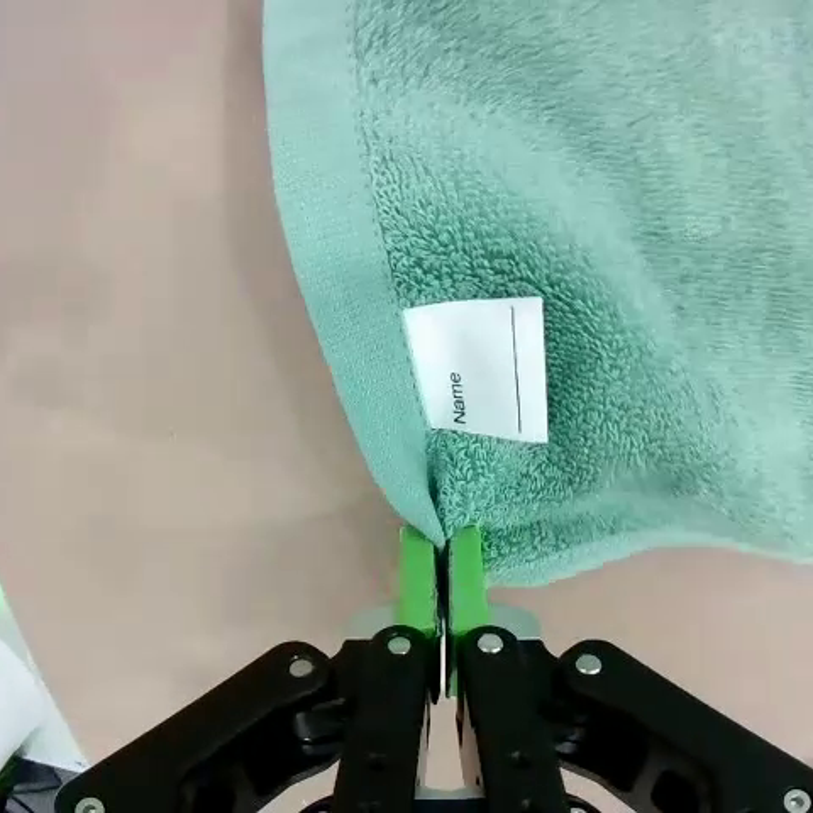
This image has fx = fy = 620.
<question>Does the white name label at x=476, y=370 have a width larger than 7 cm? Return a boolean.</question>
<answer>False</answer>
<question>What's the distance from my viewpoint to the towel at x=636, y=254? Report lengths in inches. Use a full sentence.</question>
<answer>The camera sees the towel at x=636, y=254 at a depth of 5.4 in.</answer>
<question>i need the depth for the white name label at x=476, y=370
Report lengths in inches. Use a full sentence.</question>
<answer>The camera is separated from the white name label at x=476, y=370 by 5.3 in.</answer>
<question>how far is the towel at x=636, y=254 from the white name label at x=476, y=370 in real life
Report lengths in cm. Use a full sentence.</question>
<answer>A string stretched from the white name label at x=476, y=370 to the towel at x=636, y=254 would measure 4.9 cm.</answer>
